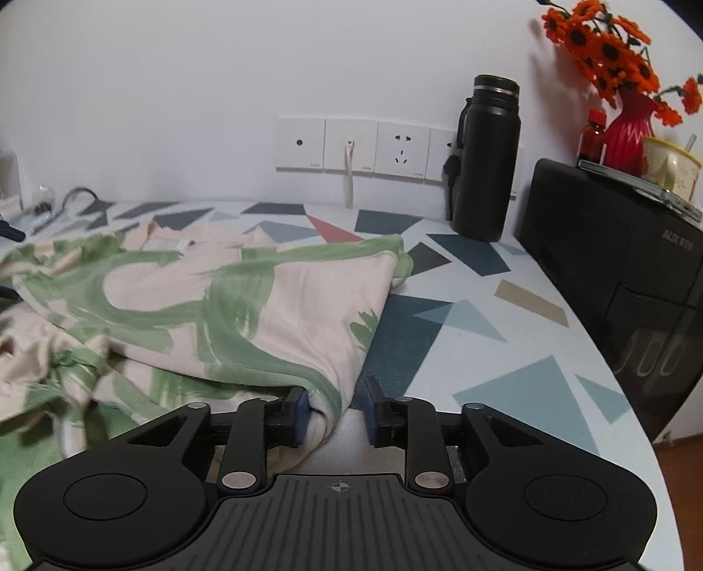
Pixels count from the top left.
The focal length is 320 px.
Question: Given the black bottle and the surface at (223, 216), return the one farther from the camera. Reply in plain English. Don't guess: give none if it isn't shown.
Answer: The surface at (223, 216) is more distant.

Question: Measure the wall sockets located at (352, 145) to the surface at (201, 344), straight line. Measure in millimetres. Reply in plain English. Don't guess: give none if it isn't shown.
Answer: Around 463 mm.

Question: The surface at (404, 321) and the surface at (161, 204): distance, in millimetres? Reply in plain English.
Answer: My estimate is 559 mm.

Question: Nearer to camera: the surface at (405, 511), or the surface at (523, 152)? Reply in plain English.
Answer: The surface at (405, 511), I think.

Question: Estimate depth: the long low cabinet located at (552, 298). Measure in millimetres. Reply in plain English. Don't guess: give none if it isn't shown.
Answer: none

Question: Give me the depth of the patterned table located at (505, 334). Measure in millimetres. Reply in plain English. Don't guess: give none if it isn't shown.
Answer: That's 261 mm.

